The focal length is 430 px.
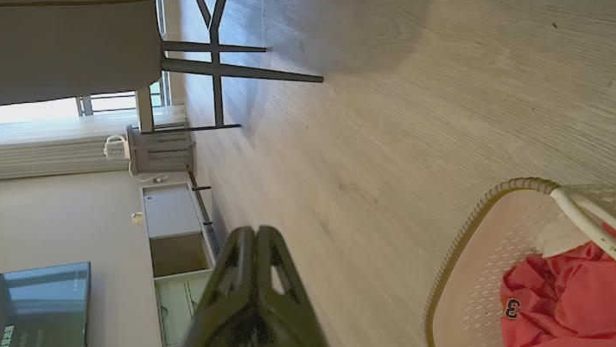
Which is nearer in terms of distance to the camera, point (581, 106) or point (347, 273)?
point (581, 106)

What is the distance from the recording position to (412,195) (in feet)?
2.643

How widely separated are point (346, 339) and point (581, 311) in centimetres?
78.9

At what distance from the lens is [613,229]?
368mm

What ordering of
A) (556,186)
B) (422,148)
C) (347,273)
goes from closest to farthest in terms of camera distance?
(556,186)
(422,148)
(347,273)

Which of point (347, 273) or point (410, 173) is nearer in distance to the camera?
point (410, 173)

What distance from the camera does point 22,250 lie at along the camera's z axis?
246.9 cm

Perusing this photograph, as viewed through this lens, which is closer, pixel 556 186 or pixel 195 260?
pixel 556 186

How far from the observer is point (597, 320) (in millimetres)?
419

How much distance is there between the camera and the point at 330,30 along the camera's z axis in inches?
40.18

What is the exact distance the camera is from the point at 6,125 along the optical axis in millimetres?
3063

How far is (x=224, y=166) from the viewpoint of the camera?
2357mm

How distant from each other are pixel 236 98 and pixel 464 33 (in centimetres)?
140.5

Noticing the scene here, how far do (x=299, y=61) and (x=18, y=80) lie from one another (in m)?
0.717

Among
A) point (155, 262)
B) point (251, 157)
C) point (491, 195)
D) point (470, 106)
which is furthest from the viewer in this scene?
point (155, 262)

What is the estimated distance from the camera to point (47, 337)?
1.884 m

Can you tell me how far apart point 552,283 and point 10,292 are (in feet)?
8.236

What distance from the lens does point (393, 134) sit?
834 mm

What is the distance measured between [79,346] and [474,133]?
6.501ft

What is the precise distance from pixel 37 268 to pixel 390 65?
235.6 cm

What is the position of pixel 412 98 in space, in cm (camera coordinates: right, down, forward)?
(17.9, -13.3, 76.9)

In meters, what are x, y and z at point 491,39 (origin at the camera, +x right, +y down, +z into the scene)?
(0.240, -0.178, 0.594)

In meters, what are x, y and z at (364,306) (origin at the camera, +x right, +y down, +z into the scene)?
(0.128, 0.311, 1.029)
